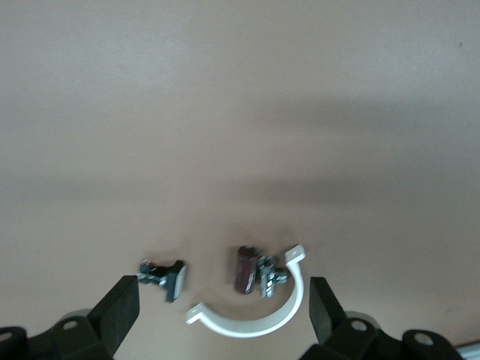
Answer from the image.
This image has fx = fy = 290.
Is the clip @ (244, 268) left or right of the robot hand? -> right
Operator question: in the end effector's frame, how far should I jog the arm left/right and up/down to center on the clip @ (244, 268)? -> 12 mm right, then 73 mm down
